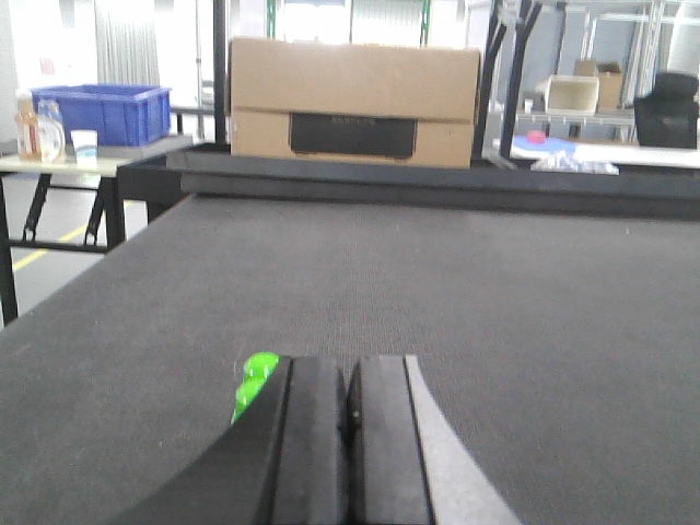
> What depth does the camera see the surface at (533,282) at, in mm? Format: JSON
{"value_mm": 668}
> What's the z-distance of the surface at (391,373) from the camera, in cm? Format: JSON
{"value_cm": 10.2}
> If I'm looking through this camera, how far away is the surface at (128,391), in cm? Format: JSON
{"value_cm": 40.9}
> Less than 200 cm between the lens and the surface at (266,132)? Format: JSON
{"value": true}
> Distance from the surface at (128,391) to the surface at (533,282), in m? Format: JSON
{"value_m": 0.479}
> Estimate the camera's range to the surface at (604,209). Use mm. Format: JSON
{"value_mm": 1024}
